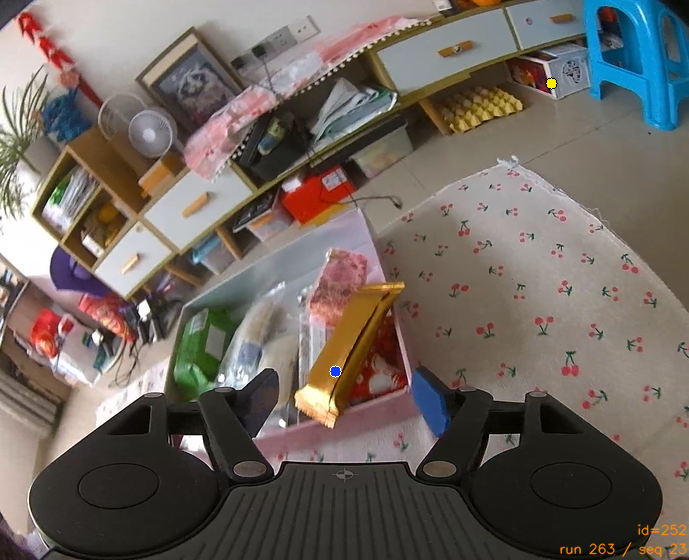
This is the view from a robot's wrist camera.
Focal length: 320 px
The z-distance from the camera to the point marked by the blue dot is 7.5 inches.
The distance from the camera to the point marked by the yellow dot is 31.6 inches.
